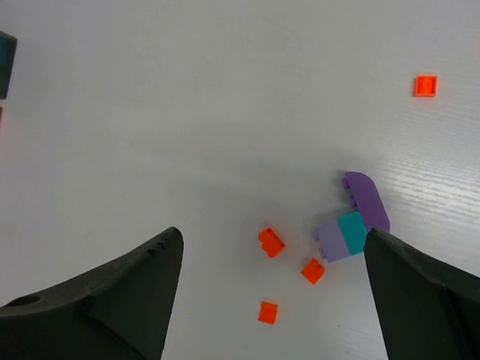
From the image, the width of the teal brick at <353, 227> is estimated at 1.8 cm.
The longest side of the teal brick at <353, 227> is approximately 3.1 cm.
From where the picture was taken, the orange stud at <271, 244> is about 31.0 cm away.
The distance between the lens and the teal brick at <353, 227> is 27.6 cm.
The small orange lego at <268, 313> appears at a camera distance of 32.1 cm.
